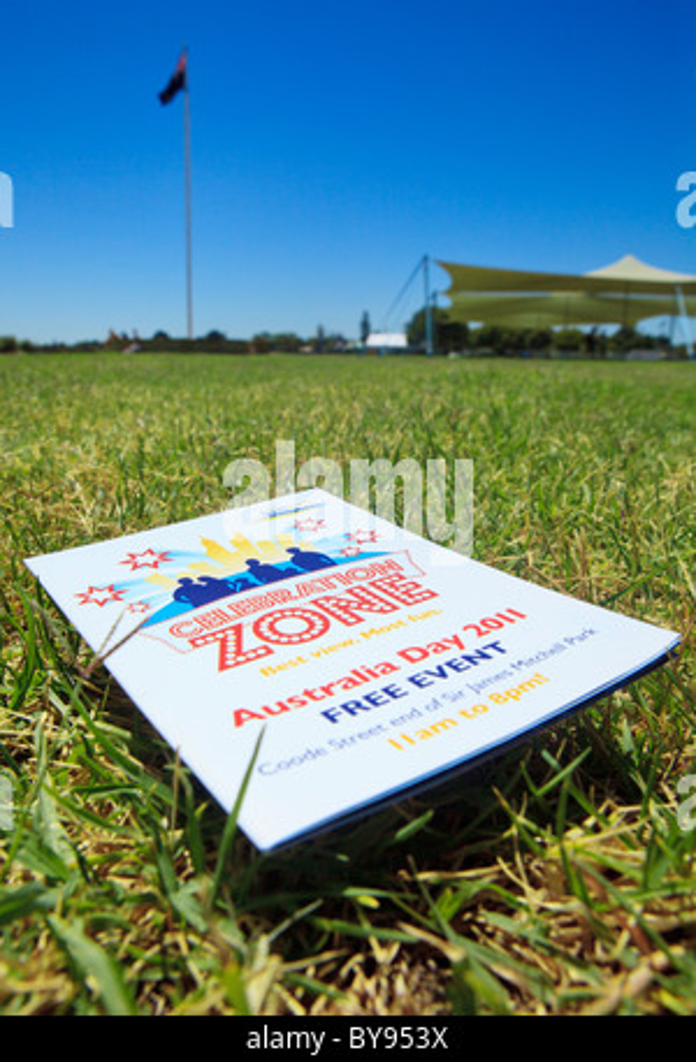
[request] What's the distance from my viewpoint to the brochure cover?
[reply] I'd estimate 29.0 centimetres.
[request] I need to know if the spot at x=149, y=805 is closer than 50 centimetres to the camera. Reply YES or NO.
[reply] YES.
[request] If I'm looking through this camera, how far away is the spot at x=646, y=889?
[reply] Somewhere near 22.6 centimetres.
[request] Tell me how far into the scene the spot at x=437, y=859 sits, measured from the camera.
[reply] About 25.5 centimetres.
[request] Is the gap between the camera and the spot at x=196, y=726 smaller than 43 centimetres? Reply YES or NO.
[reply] YES.
